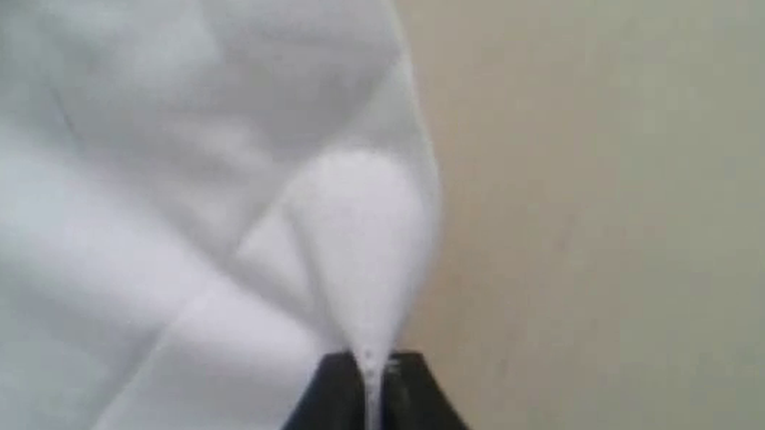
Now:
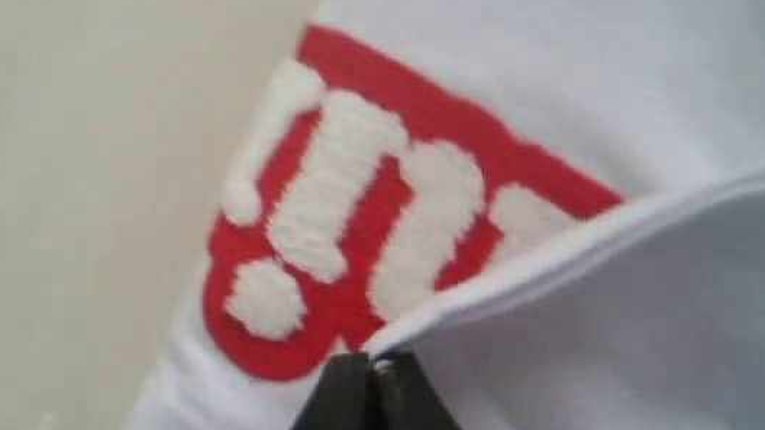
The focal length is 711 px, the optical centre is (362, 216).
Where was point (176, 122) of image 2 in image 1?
out of view
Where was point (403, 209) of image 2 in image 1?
out of view
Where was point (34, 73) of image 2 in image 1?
out of view
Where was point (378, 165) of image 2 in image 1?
out of view
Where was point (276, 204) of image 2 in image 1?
out of view
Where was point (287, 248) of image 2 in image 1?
out of view
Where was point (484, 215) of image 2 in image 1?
out of view
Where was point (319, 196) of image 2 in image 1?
out of view
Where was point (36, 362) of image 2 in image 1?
out of view
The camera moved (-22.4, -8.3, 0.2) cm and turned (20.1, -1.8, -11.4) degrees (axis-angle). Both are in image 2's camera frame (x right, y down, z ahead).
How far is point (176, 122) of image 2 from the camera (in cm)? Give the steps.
Same point in image 1: out of view, so can't triangulate
Depth ≈ 25.3 cm
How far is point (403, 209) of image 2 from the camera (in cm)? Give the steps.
Same point in image 1: out of view, so can't triangulate
Depth ≈ 17.2 cm
